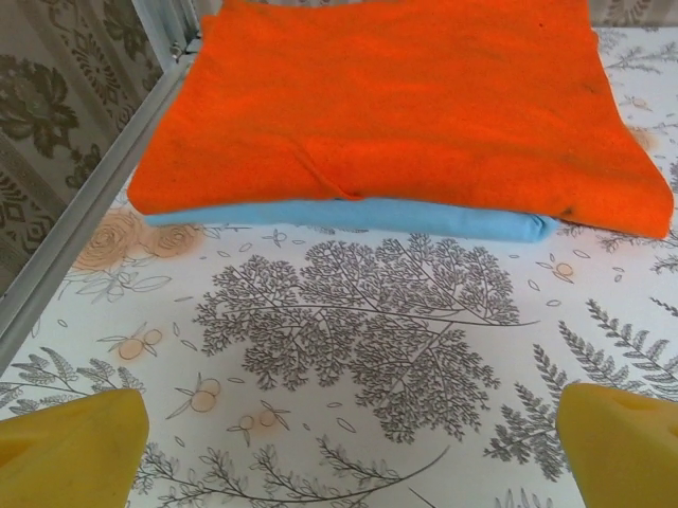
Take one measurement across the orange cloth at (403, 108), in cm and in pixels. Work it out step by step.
Real span ~ 25.1 cm
Edges: (177, 99), (620, 118)
Span in pixels = sqrt((620 - 177)**2 + (118 - 99)**2) = 443 px
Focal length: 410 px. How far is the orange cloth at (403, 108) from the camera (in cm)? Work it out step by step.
Depth = focal length * real span / span in pixels = 410 * 25.1 / 443 = 23.2 cm
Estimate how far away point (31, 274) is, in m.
0.251
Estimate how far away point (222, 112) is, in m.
0.235
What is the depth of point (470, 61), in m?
0.252
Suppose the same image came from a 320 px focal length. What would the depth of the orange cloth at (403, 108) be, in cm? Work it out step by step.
Depth = focal length * real span / span in pixels = 320 * 25.1 / 443 = 18.1 cm
